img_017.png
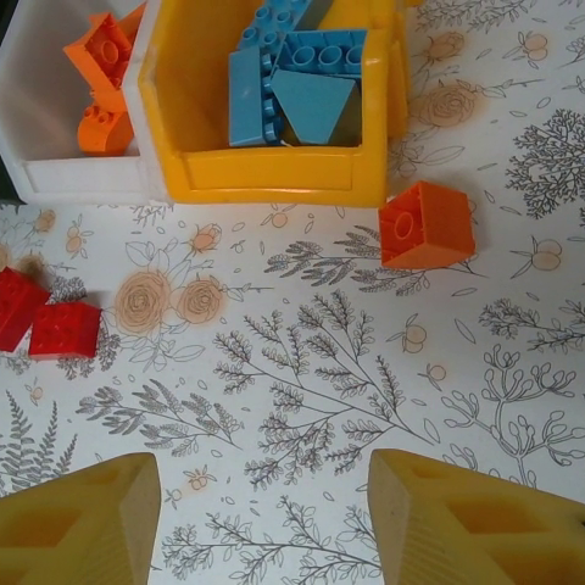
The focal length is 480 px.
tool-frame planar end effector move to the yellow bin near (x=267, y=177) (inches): 0.2 to the right / 0.9 up
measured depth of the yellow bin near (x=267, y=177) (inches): 9.4
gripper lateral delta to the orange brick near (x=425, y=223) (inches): 2.9 to the right
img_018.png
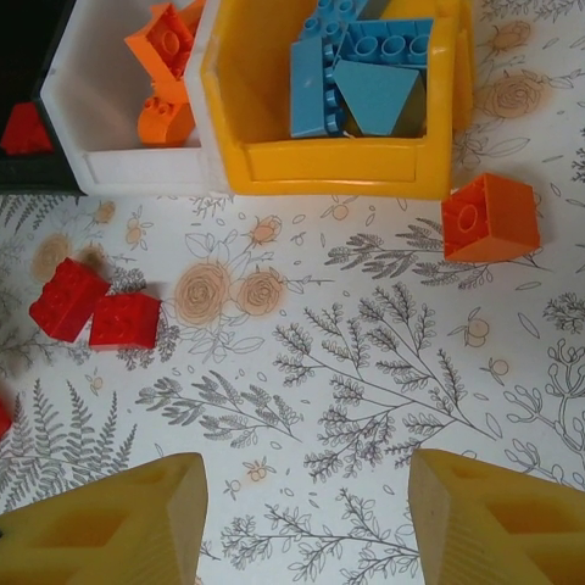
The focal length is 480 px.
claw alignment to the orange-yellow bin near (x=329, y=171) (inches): 0.5 to the right / 1.0 up
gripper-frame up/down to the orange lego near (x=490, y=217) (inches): 0.6 up
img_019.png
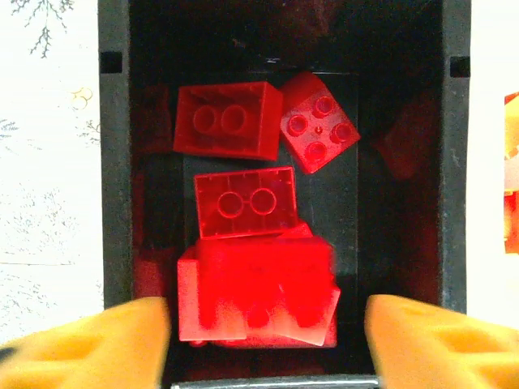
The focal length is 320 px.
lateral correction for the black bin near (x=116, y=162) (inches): 1.9 to the left
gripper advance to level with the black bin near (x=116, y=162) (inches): 0.9
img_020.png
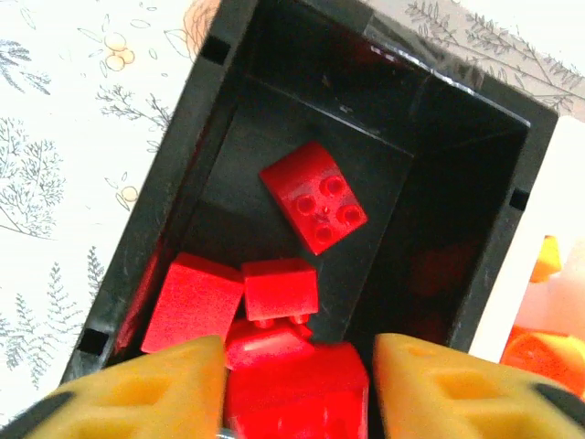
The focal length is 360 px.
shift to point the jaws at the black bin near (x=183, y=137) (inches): 1.3 to the left / 1.9 up
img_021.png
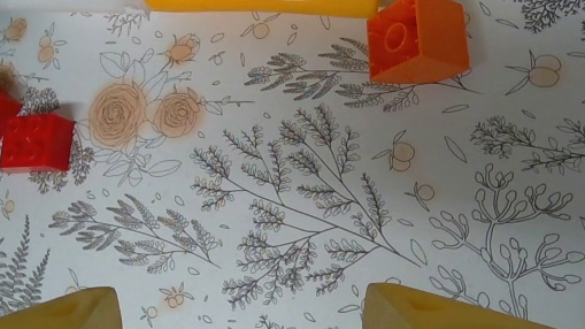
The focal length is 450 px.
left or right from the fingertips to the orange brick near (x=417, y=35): right
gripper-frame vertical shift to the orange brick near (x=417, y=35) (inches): 1.2 up
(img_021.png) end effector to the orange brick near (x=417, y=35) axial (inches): 4.5
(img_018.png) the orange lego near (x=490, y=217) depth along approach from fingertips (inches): 5.0
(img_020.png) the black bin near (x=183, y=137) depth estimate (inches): 4.0
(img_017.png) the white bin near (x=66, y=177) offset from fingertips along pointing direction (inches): 8.8
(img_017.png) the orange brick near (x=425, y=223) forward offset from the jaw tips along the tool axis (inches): 5.1
